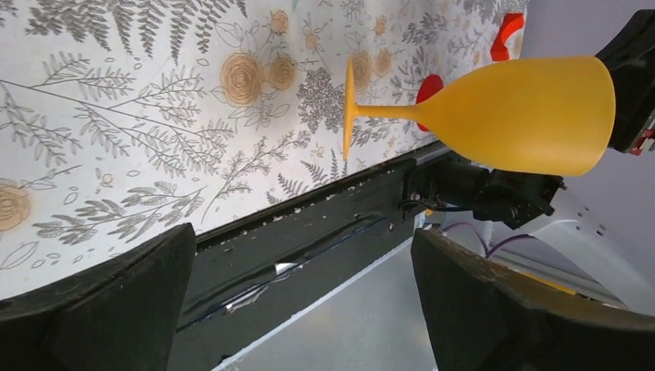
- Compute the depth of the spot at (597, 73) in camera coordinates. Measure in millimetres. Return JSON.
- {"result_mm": 258}
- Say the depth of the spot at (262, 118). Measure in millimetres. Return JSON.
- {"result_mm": 322}
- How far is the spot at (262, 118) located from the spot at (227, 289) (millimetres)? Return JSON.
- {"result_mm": 151}
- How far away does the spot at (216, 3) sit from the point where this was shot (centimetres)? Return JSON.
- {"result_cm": 26.6}
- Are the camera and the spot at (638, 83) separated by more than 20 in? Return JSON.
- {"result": false}
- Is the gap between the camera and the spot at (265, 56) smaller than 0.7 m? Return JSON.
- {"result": true}
